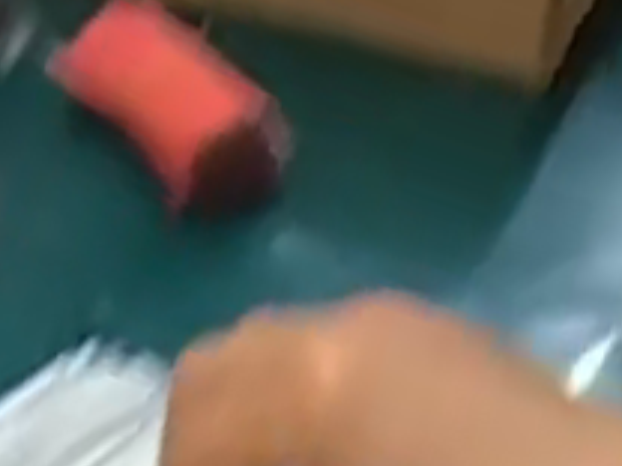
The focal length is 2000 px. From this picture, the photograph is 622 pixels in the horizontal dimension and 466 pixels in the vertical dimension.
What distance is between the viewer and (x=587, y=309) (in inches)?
22.95

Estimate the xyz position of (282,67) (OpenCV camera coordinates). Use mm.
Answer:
(-9, -54, 658)

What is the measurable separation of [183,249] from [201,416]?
0.602 feet

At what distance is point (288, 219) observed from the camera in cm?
59.9

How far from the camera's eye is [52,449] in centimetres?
48.9

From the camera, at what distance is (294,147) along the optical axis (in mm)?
619

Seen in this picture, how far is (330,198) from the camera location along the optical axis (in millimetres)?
612

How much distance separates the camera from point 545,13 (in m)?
0.698

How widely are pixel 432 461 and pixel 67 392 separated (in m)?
0.155

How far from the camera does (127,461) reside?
0.478 metres

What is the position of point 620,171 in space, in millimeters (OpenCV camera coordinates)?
(105, -21, 681)

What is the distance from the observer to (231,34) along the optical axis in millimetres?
665

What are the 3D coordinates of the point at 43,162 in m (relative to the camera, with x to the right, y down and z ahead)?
(-0.083, -0.022, 0.628)

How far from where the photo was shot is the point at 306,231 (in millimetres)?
593
